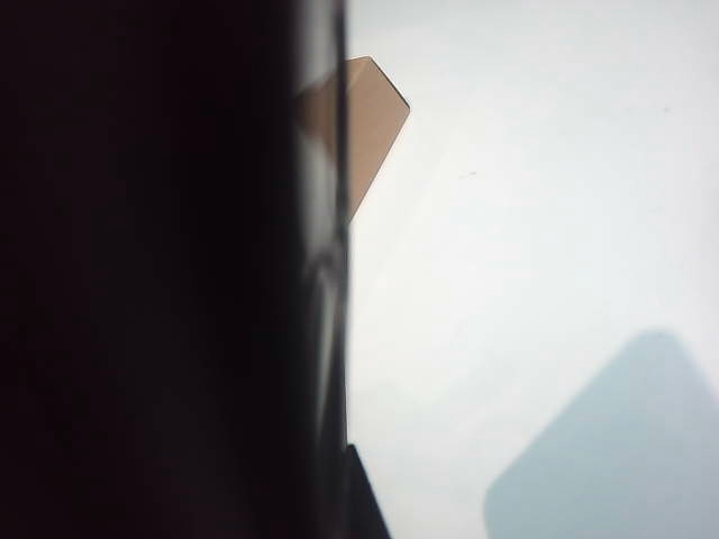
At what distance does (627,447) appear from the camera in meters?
0.23

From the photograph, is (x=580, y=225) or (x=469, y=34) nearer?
(x=580, y=225)

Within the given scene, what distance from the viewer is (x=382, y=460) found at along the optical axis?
307 millimetres

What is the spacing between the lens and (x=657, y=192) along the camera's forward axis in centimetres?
28.9

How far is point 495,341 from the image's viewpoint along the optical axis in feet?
0.99

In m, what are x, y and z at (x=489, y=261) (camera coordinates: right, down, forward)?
(0.081, -0.004, 0.336)

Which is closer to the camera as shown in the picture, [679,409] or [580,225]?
[679,409]

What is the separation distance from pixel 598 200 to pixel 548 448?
15.0 centimetres

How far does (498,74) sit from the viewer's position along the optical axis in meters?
0.43

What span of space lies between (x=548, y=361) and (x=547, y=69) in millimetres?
239

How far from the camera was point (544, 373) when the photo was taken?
0.905 ft

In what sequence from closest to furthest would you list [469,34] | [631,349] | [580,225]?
[631,349], [580,225], [469,34]

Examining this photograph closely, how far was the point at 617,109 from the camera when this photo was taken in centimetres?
33.6

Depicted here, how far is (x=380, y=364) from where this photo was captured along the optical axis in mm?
346

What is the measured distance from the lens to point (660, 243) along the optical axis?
274 mm

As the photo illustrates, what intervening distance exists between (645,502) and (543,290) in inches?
4.74

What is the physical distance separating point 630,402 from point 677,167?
0.14 metres

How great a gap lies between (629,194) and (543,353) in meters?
0.11

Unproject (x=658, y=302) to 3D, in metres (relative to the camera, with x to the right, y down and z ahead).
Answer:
(0.148, 0.018, 0.259)

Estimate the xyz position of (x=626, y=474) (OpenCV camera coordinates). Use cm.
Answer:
(11.6, 9.3, 23.0)

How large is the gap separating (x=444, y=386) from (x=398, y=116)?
253 millimetres

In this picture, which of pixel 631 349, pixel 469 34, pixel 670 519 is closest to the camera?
pixel 670 519

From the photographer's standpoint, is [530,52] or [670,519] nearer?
[670,519]
